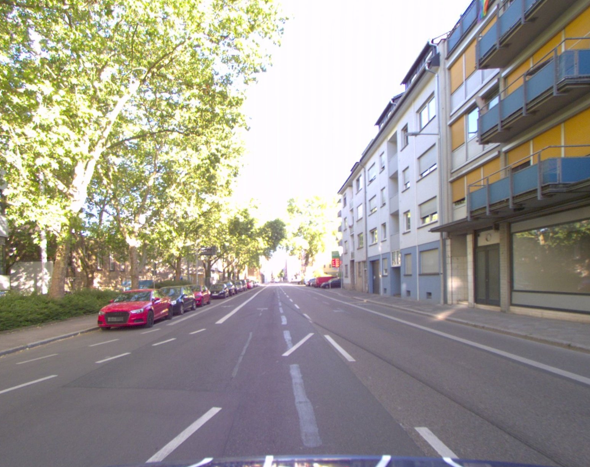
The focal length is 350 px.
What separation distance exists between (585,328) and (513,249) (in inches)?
155

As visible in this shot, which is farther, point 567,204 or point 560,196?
point 567,204

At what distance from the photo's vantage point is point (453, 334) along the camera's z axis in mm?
10268

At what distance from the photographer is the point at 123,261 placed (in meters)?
46.3

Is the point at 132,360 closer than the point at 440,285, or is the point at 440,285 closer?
the point at 132,360

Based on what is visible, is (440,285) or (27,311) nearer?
(27,311)

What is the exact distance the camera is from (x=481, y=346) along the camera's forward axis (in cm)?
859

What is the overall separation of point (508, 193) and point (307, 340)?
25.6 feet

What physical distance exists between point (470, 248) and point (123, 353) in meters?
14.5

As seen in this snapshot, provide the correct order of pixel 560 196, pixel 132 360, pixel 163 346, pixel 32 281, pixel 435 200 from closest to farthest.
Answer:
pixel 132 360 → pixel 163 346 → pixel 560 196 → pixel 435 200 → pixel 32 281

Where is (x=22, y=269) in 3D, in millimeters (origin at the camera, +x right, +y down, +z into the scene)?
(-29135, 3870, 34619)

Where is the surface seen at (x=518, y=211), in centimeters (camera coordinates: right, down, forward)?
(667, -57, 1117)

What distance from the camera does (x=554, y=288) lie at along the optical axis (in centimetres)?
1335

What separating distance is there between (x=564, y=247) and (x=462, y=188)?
190 inches

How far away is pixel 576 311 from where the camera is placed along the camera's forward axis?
1051 cm

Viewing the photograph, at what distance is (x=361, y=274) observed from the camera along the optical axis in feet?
117

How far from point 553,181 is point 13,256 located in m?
50.0

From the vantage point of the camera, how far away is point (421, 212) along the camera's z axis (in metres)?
21.5

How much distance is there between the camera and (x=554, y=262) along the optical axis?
1349cm

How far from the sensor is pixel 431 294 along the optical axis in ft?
64.8

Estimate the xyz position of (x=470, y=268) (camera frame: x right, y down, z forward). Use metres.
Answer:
(7.68, 1.66, 15.78)

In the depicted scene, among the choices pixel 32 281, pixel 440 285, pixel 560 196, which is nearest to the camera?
pixel 560 196

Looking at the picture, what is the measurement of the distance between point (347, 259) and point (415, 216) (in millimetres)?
20813
